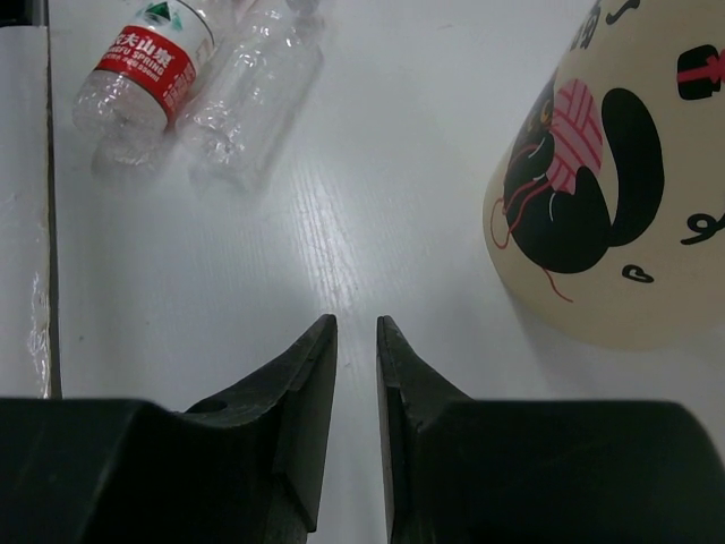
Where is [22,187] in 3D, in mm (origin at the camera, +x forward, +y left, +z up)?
(351, 280, 65)

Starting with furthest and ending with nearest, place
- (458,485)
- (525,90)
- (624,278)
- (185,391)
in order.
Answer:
1. (525,90)
2. (185,391)
3. (624,278)
4. (458,485)

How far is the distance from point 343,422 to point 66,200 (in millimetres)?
280

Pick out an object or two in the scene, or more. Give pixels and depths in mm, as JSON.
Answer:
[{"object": "bin", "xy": [600, 204], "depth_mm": 234}]

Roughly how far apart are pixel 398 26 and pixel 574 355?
1.158ft

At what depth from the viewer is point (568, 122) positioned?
0.794 feet

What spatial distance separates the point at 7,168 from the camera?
1.168ft

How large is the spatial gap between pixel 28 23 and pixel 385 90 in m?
0.340

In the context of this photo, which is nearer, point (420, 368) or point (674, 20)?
point (420, 368)

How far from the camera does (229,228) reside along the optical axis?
352mm

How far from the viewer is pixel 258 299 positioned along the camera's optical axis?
1.091 ft

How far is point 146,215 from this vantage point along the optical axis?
351 millimetres

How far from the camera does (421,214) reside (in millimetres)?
369

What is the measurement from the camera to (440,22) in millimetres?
452

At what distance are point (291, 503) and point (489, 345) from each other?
0.283m

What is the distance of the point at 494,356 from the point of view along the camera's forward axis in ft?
1.078

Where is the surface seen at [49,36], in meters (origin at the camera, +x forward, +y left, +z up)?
(0.412, 0.302, 0.217)

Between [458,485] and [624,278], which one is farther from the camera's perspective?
[624,278]
